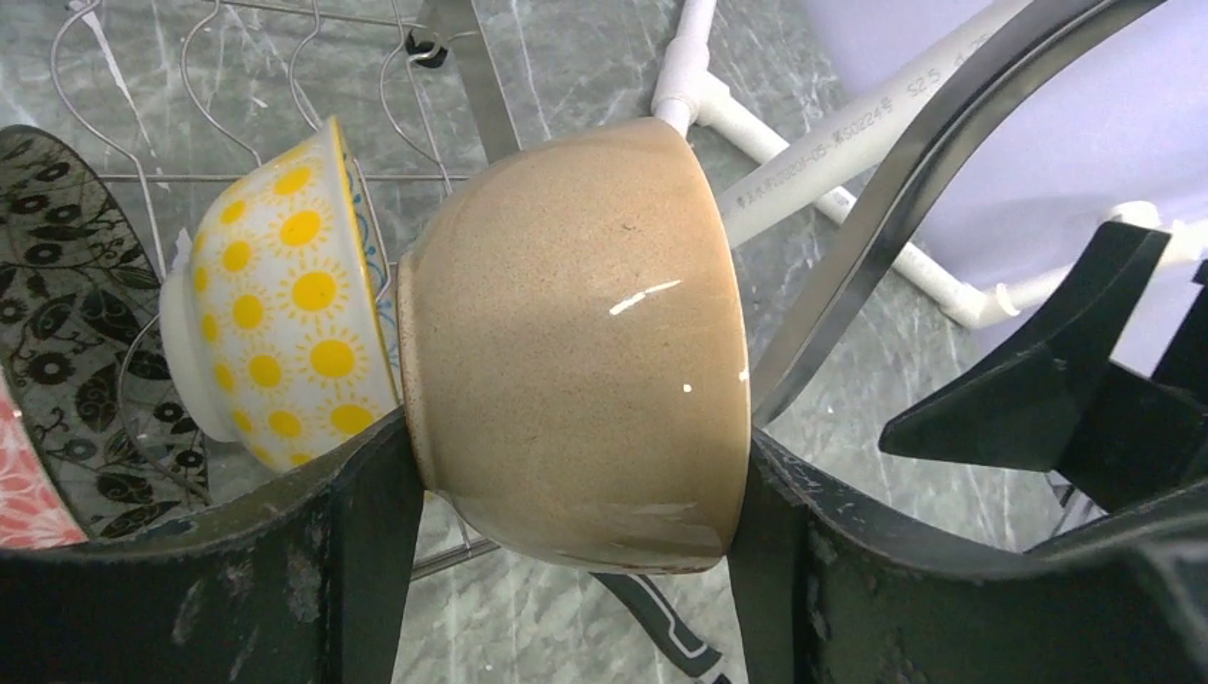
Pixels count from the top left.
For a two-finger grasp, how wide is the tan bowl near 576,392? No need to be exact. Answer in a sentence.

In reality, the tan bowl near 576,392 is 6 centimetres wide.

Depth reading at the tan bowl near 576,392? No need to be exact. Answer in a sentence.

Measured from the camera, the tan bowl near 576,392 is 10 centimetres away.

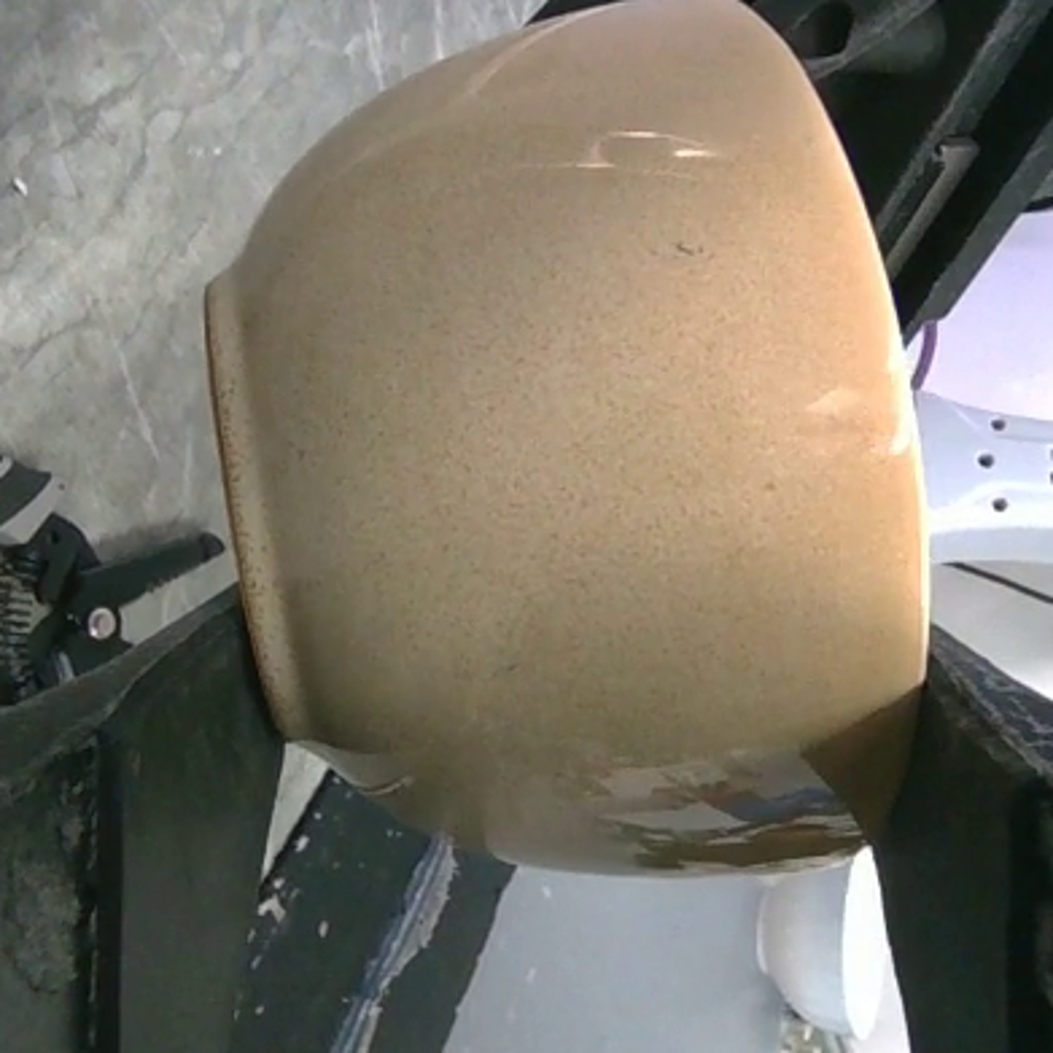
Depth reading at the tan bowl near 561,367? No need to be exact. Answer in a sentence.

Measured from the camera, the tan bowl near 561,367 is 10 centimetres away.

